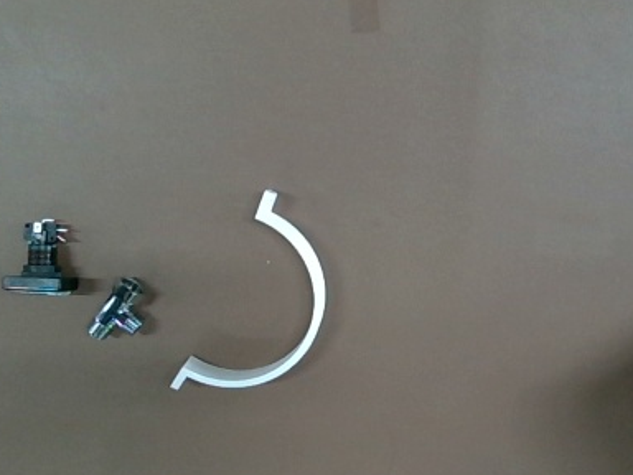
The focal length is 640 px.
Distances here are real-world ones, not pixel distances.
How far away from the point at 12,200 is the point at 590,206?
20.04 inches

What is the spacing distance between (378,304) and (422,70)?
20.5 cm

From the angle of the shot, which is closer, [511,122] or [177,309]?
[511,122]

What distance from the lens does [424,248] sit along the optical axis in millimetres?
556

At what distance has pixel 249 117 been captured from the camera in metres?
0.560

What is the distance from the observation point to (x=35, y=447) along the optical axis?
2.031 ft

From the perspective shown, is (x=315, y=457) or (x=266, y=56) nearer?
(x=266, y=56)

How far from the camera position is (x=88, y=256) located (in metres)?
0.591

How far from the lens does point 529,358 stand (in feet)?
1.826

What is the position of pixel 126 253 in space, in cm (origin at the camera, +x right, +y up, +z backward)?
(-16.8, -1.5, -58.7)

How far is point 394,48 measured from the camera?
0.540 m

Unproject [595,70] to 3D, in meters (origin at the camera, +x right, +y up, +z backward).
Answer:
(0.235, 0.141, -0.522)

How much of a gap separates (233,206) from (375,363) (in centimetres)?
18.8

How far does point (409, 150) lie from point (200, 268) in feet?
0.695

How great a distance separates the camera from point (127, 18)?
562mm

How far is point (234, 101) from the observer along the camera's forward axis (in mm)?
560

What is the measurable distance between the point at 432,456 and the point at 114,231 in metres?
0.353

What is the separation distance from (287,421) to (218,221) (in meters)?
0.193

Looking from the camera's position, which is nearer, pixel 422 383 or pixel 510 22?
pixel 510 22

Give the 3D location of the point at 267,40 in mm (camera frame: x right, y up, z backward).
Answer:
(-40, 165, -551)

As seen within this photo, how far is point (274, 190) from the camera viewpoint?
565mm
